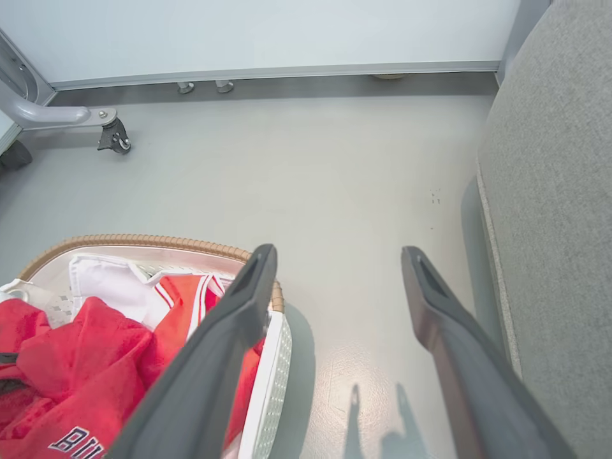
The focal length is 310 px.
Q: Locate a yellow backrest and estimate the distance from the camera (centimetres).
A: I can't find the yellow backrest in this picture.
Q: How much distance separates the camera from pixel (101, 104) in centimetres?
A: approximately 76.3 cm
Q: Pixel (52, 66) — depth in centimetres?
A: approximately 66.5 cm
